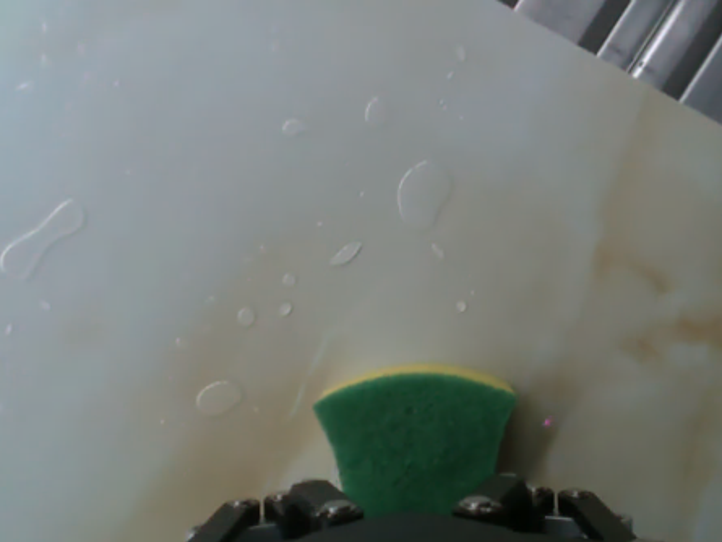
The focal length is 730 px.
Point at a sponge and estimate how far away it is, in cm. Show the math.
Location: (412, 421)
Endpoints: (331, 444), (501, 436)
Apparent span = √((501 - 331)² + (444 - 436)²) = 170 px
Real span ≈ 6.8 cm
Depth = focal length · real span / apparent span = 730 · 6.8 / 170 = 29.2 cm
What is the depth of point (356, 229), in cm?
31.5
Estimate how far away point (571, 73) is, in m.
0.311
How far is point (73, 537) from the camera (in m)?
0.323
